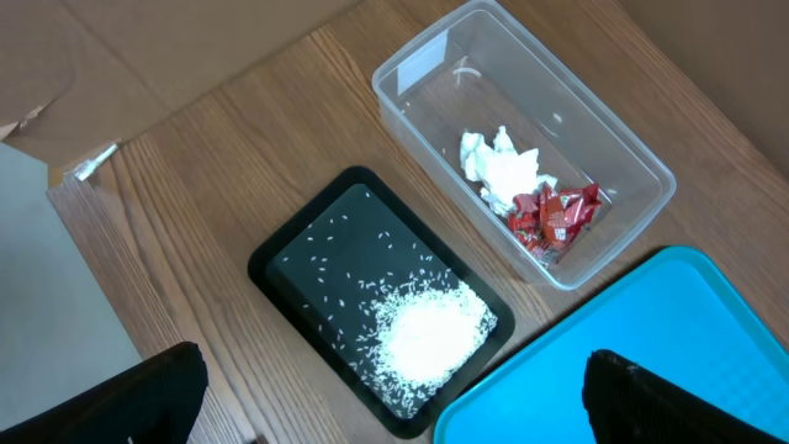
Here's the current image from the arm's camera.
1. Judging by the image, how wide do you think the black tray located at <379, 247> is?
approximately 19.8 cm
